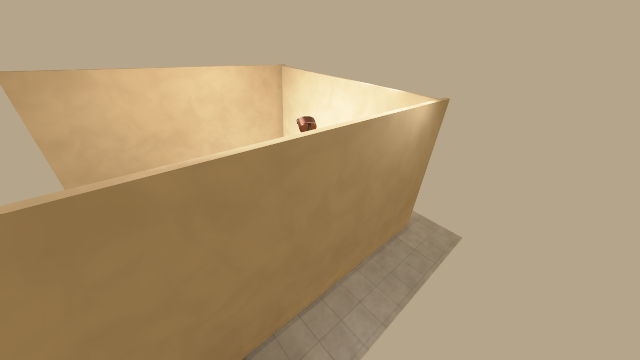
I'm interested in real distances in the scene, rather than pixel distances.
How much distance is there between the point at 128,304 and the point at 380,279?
8.109 feet

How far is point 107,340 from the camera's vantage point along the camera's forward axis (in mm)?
1154

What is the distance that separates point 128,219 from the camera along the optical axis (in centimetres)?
98.8

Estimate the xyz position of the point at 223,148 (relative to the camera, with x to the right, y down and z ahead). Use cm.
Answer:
(-190.3, -62.1, 464.0)

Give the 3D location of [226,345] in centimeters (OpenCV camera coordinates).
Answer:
(-73.1, 129.4, 183.9)

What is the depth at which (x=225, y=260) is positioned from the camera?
145.3 cm

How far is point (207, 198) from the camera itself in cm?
119.2

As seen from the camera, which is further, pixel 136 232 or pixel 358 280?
pixel 358 280

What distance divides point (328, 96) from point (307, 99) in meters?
0.56

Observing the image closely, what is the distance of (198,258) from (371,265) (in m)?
2.28

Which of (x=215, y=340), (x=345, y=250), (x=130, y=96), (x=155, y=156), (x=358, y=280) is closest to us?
(x=215, y=340)

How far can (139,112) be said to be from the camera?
3514 mm

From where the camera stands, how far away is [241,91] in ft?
14.44

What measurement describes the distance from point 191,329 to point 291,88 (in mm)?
4109

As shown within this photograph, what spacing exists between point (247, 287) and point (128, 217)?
39.19 inches

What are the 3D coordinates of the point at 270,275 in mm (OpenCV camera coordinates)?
(-387, 746, 1837)

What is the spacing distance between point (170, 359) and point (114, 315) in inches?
24.38

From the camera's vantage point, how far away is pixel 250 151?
124.4 cm

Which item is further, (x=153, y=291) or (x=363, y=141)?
(x=363, y=141)

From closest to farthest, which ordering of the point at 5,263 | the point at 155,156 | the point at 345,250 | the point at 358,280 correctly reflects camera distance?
the point at 5,263 < the point at 345,250 < the point at 358,280 < the point at 155,156

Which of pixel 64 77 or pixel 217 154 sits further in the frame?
pixel 64 77

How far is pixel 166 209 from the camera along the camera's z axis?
1.08 meters

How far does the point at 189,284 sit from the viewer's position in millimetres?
1346
